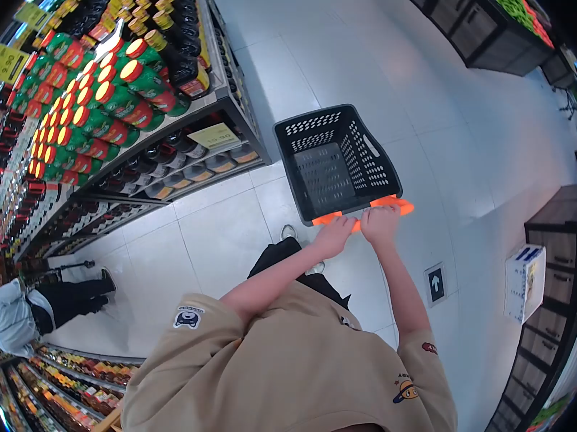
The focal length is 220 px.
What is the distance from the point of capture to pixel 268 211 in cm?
140.9

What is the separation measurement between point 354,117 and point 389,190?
0.368 meters

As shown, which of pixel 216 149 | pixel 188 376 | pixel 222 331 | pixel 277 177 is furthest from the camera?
pixel 277 177

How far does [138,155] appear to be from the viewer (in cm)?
71.3

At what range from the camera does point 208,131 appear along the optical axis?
0.735 m

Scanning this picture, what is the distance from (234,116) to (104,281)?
206.5 centimetres

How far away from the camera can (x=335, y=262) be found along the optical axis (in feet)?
4.408

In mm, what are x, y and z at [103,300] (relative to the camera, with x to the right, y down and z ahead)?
(-1915, 857, 1558)

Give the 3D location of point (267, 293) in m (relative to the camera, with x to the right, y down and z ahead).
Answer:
(-0.037, 0.142, 0.386)

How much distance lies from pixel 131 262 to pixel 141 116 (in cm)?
159.1

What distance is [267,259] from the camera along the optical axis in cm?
80.8

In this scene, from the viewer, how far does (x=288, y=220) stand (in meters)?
1.383

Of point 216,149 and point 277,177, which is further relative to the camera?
point 277,177

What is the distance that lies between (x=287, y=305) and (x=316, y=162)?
41.18 inches

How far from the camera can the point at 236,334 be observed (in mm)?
273

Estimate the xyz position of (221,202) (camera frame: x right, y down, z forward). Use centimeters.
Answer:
(-45.5, -9.6, 146.5)

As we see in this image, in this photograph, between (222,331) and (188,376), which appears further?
(222,331)

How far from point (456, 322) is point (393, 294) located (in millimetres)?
1671

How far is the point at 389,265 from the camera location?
1.383ft

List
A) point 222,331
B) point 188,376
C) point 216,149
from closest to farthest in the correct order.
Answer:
point 188,376 < point 222,331 < point 216,149

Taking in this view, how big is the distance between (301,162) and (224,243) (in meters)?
0.733

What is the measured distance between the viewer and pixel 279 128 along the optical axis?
0.906 m
